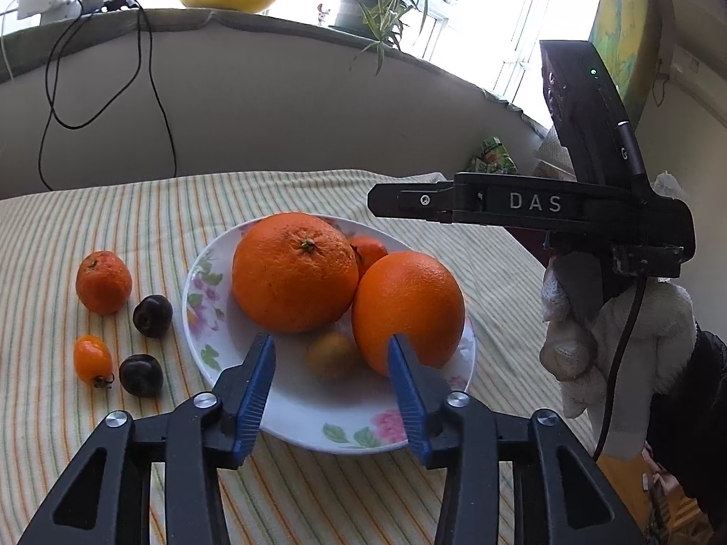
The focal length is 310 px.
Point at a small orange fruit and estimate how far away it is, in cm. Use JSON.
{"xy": [104, 282], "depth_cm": 14.5}
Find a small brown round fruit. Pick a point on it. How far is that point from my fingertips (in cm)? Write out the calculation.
Where the fingertips would meet: pixel (331, 343), depth: about 13.1 cm
Small brown round fruit: pixel (333, 355), depth: about 15.2 cm
Ahead = object depth - fingertip depth = 15.2 - 13.1 = 2.1 cm
Right of the fingertips: about 0.1 cm
Down from the fingertips: about 1.2 cm
Total distance = sqrt(ahead^2 + right^2 + down^2) = sqrt(2.1^2 + 0.1^2 + 1.2^2) = 2.4 cm
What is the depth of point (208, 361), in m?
0.128
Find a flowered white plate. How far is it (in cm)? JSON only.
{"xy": [350, 416], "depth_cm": 13.7}
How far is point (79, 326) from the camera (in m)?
0.144
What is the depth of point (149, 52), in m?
0.317
